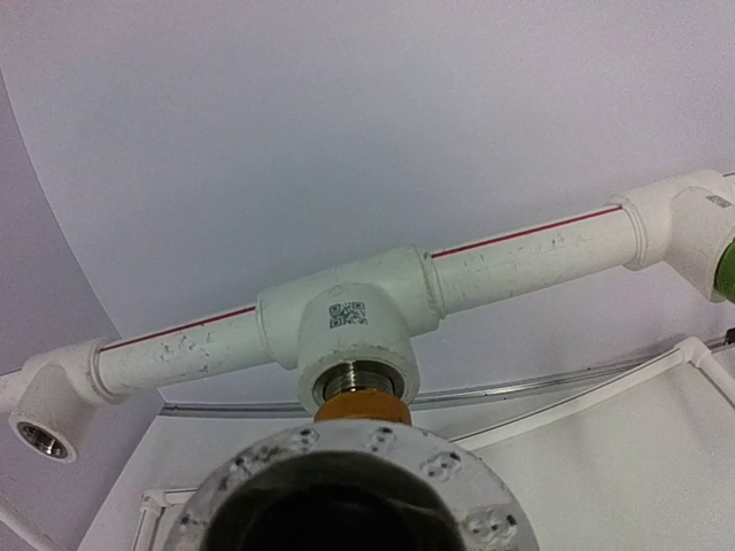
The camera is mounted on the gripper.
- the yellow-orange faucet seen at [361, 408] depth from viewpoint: 0.096 m
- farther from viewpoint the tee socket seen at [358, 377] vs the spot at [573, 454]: the spot at [573, 454]
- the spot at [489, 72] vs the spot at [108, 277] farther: the spot at [108, 277]
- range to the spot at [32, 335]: 0.509 m
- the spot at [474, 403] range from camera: 0.561 m
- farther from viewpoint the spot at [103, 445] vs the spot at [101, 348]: the spot at [103, 445]
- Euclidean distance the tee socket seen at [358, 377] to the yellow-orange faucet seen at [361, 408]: 0.012 m
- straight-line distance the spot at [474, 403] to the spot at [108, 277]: 0.663 m
